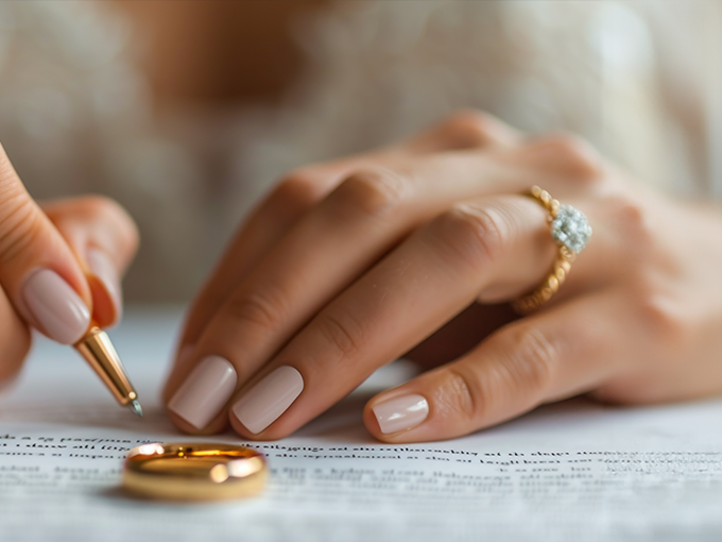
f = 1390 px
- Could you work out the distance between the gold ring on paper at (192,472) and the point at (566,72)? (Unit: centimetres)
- About 33.2 cm.
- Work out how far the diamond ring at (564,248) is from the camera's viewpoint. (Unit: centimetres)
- About 27.0 cm.
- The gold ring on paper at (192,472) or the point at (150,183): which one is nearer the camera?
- The gold ring on paper at (192,472).
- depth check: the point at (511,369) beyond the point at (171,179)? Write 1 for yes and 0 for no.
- 0
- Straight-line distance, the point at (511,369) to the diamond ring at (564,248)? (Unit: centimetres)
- About 3.0 cm.
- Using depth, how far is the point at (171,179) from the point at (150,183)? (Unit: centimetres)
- About 0.8 cm.
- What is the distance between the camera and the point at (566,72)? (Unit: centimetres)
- About 48.4 cm.
